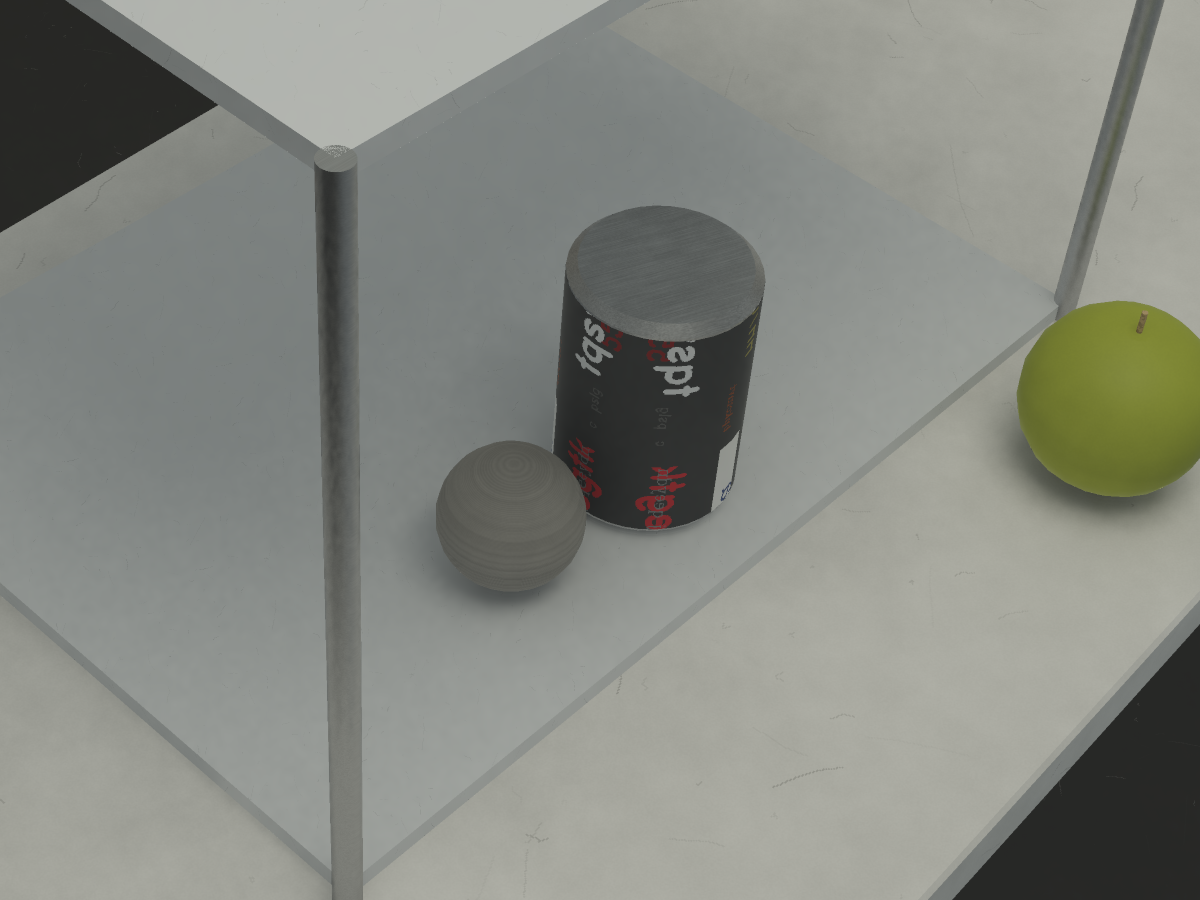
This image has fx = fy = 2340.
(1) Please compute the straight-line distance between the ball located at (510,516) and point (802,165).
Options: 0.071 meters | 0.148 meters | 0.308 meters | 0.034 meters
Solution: 0.308 meters
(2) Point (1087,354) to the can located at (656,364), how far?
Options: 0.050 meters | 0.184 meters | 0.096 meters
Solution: 0.184 meters
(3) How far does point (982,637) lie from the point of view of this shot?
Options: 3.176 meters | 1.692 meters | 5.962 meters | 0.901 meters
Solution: 0.901 meters
